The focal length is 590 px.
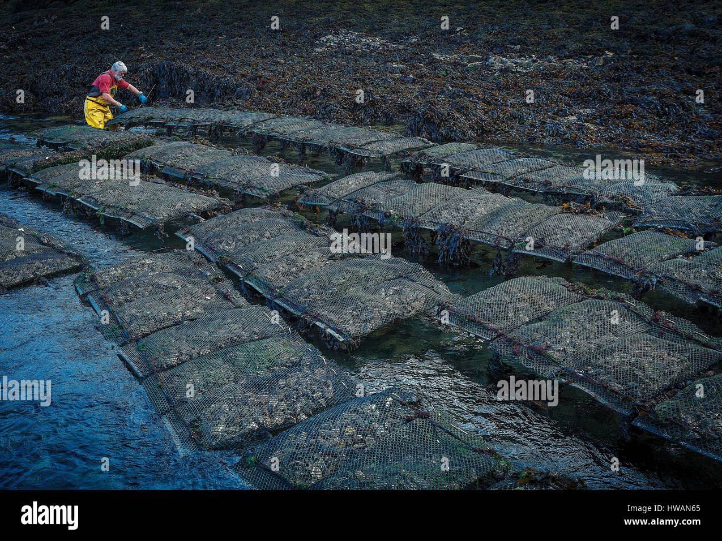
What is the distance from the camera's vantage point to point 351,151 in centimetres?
1277

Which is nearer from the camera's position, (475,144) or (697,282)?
(697,282)

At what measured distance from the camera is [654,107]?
16160mm

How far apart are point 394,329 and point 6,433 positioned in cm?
428

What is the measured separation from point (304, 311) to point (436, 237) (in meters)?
2.89

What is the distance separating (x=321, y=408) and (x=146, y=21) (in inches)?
1315

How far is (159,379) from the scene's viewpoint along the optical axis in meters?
5.92

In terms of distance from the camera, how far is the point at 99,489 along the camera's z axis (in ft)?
16.6

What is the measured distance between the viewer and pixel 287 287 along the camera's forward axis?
760 cm

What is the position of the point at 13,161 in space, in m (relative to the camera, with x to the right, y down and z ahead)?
(-7.83, -2.46, 13.39)

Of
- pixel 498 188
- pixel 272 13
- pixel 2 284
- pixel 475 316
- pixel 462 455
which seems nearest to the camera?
pixel 462 455

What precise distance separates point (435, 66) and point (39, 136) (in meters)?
13.3

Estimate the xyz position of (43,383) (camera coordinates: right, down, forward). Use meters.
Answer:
(-3.43, 1.23, 6.41)

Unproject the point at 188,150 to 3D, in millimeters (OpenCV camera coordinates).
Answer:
(-3888, -2709, 13366)

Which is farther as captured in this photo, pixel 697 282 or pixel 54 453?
pixel 697 282

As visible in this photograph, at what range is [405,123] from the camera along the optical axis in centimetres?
1728

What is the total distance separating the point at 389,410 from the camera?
519 cm

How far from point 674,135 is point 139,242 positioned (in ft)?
41.8

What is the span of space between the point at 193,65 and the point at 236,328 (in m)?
18.6

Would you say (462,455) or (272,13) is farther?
(272,13)

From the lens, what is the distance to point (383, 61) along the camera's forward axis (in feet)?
75.4

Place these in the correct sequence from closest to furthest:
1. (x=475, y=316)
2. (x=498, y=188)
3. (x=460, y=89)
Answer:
(x=475, y=316) → (x=498, y=188) → (x=460, y=89)

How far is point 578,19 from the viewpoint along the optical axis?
24535 mm
